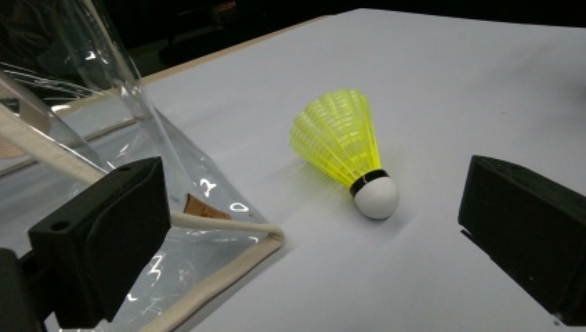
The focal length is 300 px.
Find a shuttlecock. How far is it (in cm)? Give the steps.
Location: (332, 130)
Edges: (320, 98), (356, 205)
Apparent size = √((356 - 320)² + (205 - 98)²) = 113 px
Physical size ≈ 7.3 cm
Distance = focal length · physical size / apparent size = 300 · 7.3 / 113 = 19.4 cm
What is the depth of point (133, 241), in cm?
7.3
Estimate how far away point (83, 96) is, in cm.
29.0
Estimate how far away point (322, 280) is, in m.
0.16
